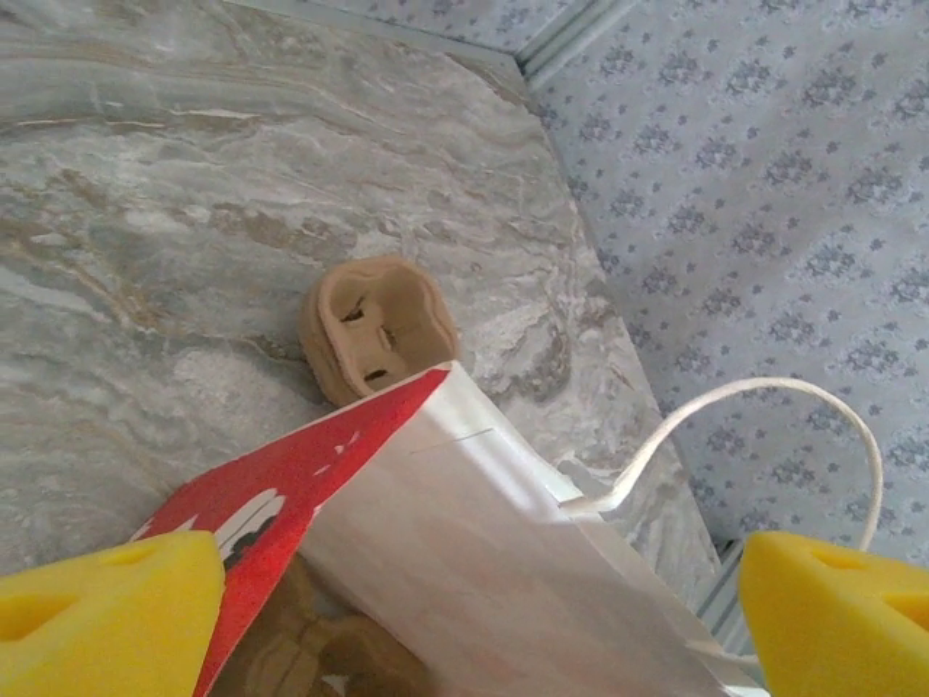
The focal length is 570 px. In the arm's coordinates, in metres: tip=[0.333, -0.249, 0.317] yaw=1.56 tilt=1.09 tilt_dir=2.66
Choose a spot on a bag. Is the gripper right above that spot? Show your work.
Bag: at (440, 533)
Going straight down, the gripper lands at: (110, 609)
Error right in the image ~ 0.081 m
Error up in the image ~ 0.027 m
Image right, in the arm's axes = (cos(yaw), sin(yaw)) = (cos(1.56), sin(1.56)) = (0.011, 1.000)
Image up, in the arm's axes = (-sin(yaw), cos(yaw)) = (-1.000, 0.011)
Move = error right * image right + error up * image up = 0.081 * (0.011, 1.000) + 0.027 * (-1.000, 0.011) = (-0.026, 0.081) m
Goal = tip + move = (0.333, -0.249) + (-0.026, 0.081) = (0.307, -0.168) m
Length of the move = sqrt((-0.026)**2 + 0.081**2) = 0.085 m
Lined up (within 0.02 m)? 0.085 >= 0.02, so no
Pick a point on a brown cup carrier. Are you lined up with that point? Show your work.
Brown cup carrier: at (375, 320)
Going straight down, the gripper lands at: (110, 609)
Error right in the image ~ 0.122 m
Error up in the image ~ 0.206 m
Image right, in the arm's axes = (cos(yaw), sin(yaw)) = (cos(1.56), sin(1.56)) = (0.011, 1.000)
Image up, in the arm's axes = (-sin(yaw), cos(yaw)) = (-1.000, 0.011)
Move = error right * image right + error up * image up = 0.122 * (0.011, 1.000) + 0.206 * (-1.000, 0.011) = (-0.205, 0.124) m
Goal = tip + move = (0.333, -0.249) + (-0.205, 0.124) = (0.128, -0.125) m
Length of the move = sqrt((-0.205)**2 + 0.124**2) = 0.240 m
Lined up (within 0.02 m)? 0.240 >= 0.02, so no
